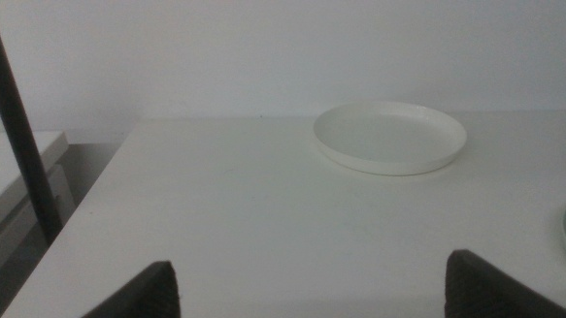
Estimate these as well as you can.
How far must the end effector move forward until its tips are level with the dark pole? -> 28.2 centimetres
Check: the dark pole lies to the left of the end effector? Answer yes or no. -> Yes
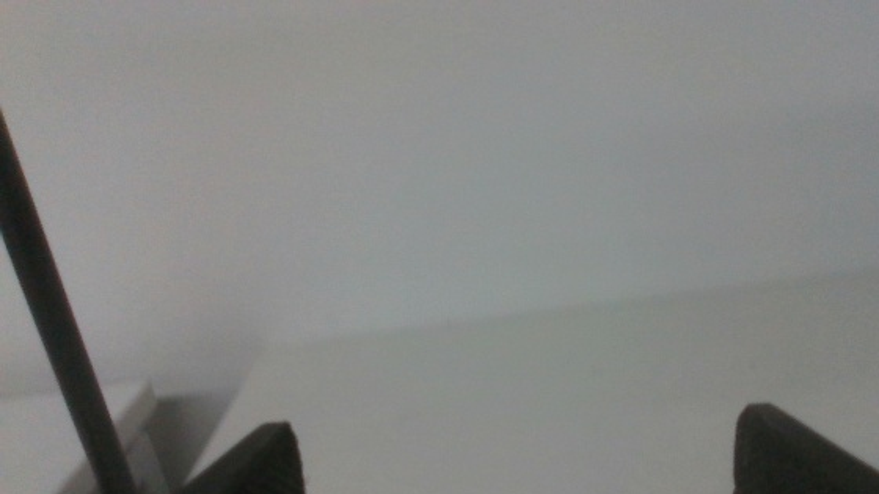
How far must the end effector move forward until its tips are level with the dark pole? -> 26.0 centimetres
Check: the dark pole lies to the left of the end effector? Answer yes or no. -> Yes
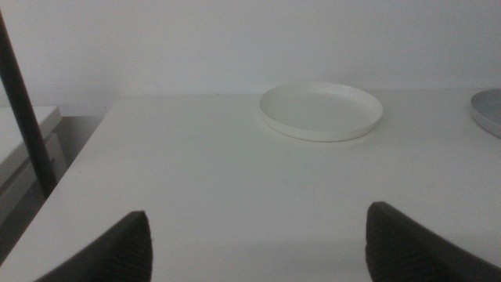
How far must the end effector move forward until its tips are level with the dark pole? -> 28.2 centimetres
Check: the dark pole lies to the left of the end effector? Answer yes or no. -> Yes
